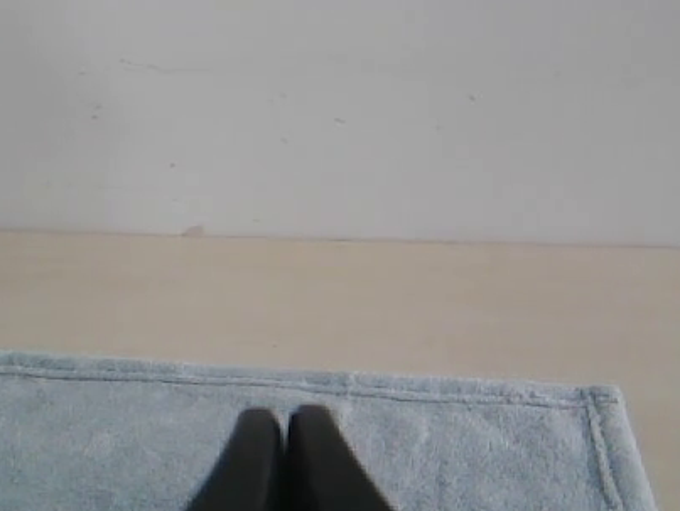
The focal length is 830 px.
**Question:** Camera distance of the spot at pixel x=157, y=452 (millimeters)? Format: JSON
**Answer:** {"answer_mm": 463}

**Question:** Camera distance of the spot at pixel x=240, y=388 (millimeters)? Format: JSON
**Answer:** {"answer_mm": 515}

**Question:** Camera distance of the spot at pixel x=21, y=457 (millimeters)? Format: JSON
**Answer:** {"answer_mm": 462}

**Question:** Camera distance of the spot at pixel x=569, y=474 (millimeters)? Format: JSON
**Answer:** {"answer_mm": 440}

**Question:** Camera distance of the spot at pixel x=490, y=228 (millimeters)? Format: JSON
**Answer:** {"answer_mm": 697}

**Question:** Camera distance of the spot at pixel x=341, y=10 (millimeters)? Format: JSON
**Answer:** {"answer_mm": 633}

